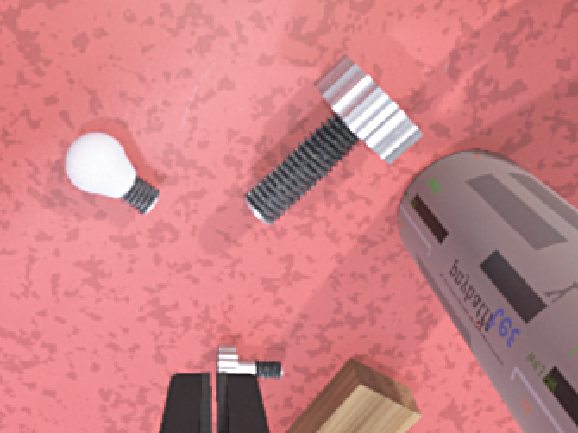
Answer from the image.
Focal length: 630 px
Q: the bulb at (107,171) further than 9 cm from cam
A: yes
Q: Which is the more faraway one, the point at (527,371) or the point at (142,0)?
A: the point at (142,0)
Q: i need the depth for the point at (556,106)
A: 24.8 cm
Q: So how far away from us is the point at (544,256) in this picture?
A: 17.8 cm
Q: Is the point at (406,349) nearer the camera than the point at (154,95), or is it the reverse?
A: the point at (154,95)
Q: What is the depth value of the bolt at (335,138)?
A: 21.6 cm
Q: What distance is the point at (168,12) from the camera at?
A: 21.2 cm
